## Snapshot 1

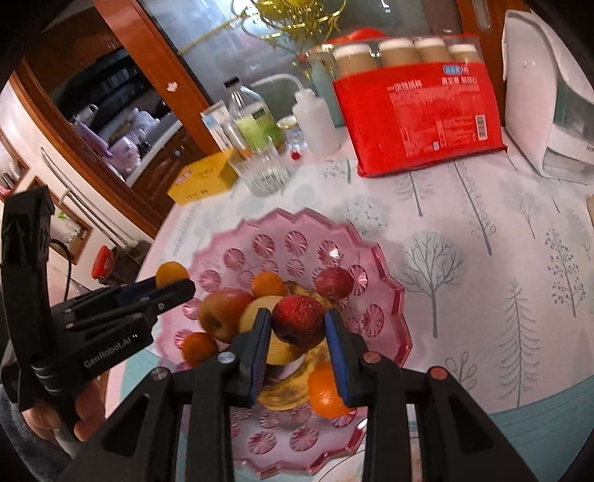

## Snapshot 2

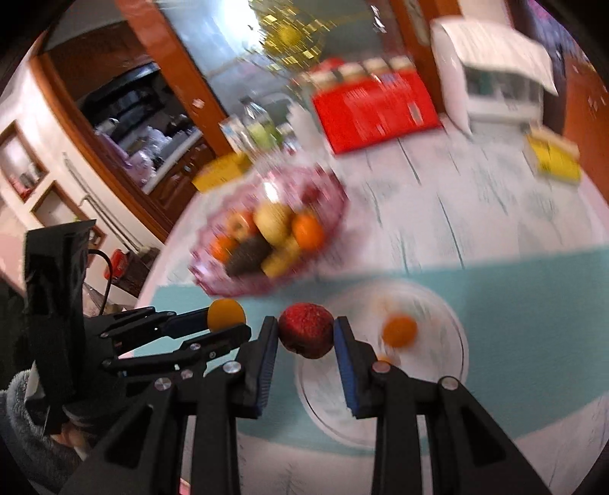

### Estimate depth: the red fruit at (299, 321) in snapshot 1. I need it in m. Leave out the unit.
0.118

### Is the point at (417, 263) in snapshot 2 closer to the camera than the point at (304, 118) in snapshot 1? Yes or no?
Yes.

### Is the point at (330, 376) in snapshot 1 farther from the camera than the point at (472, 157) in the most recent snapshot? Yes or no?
No.

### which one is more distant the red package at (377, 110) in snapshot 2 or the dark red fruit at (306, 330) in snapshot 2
red package

